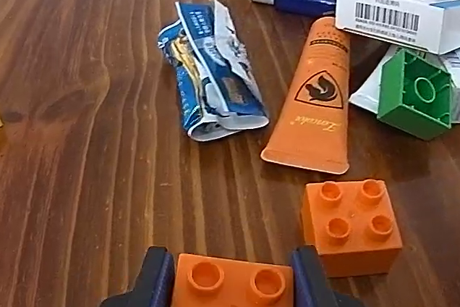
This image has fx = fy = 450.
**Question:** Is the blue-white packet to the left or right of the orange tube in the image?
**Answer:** left

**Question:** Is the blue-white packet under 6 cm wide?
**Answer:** yes

